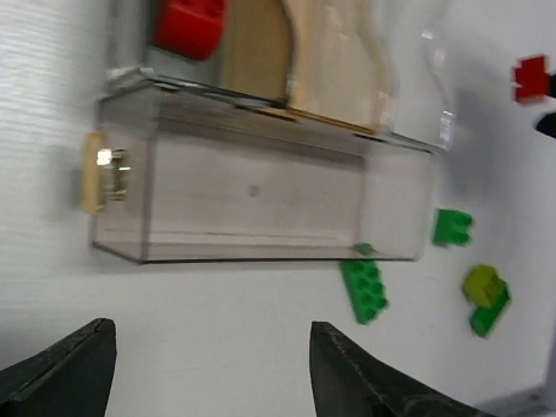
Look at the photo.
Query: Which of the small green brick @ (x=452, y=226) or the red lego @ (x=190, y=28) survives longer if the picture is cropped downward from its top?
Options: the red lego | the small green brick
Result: the small green brick
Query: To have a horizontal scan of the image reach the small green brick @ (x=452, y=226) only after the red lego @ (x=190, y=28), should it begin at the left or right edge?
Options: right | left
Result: left
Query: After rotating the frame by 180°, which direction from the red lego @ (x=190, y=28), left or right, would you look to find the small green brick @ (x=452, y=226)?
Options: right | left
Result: left
